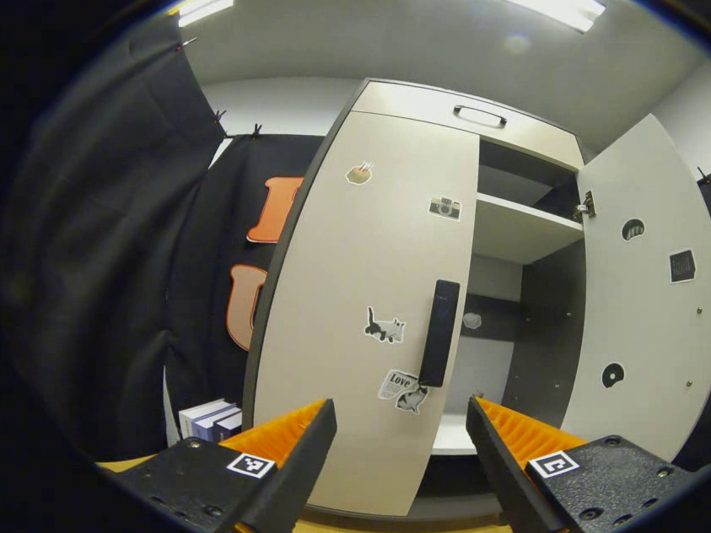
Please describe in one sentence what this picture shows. The picture shows a wide-angle view of a pale, sticker-decorated cabinet with its right door open, black fabric hanging to the left, and two gripper fingers with orange pads in the foreground.
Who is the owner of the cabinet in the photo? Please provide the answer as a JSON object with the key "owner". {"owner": "cannot be determined from the photo"}
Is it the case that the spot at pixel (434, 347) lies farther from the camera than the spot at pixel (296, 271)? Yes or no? no
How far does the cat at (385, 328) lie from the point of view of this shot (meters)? approx. 0.342 m
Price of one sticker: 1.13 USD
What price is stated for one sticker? The stated price for one sticker is 1.13 USD.
